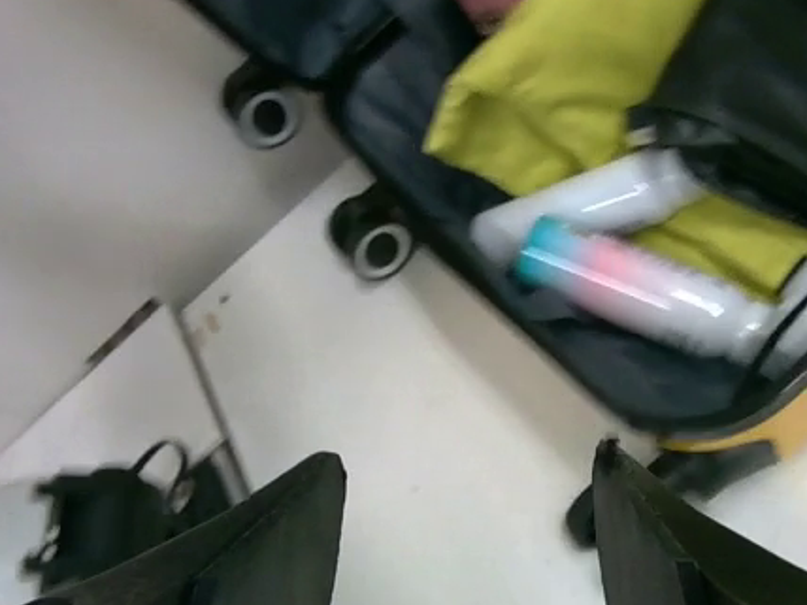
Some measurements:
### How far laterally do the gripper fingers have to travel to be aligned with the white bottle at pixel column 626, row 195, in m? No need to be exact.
right: 0.08 m

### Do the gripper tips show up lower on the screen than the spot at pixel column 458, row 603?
no

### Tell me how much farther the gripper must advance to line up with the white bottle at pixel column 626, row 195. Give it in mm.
around 272 mm

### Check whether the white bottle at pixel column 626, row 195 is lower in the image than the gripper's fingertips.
no

